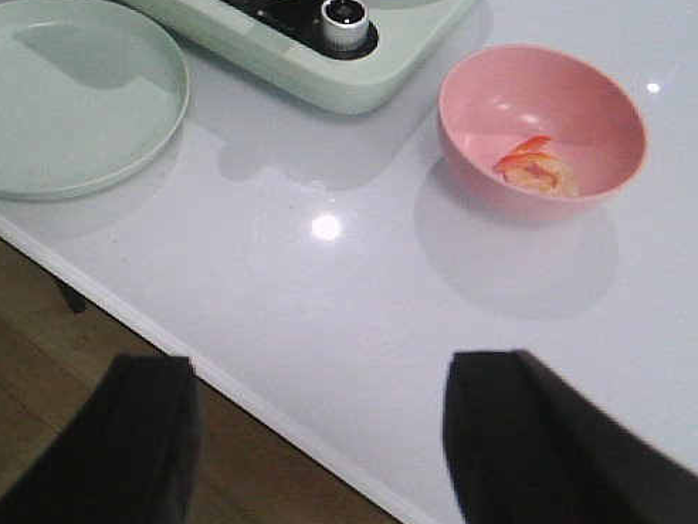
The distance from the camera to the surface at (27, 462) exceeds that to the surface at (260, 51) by 24.5 inches.
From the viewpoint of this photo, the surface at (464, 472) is 4.2 inches away.
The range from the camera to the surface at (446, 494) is 14.8 inches.
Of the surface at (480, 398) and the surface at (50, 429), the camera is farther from the surface at (50, 429).
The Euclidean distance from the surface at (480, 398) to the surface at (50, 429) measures 44.9 inches.
